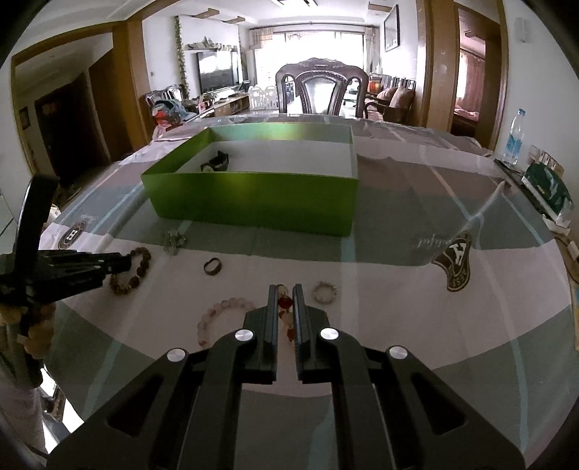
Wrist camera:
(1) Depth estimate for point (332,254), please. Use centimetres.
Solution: 23.0 cm
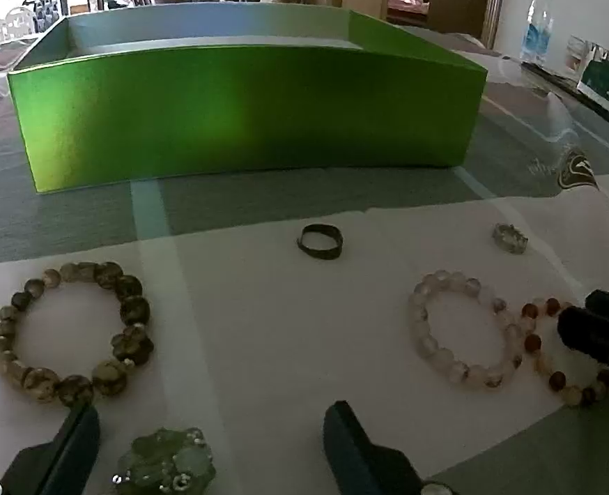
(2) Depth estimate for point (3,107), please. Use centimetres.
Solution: 30.7 cm
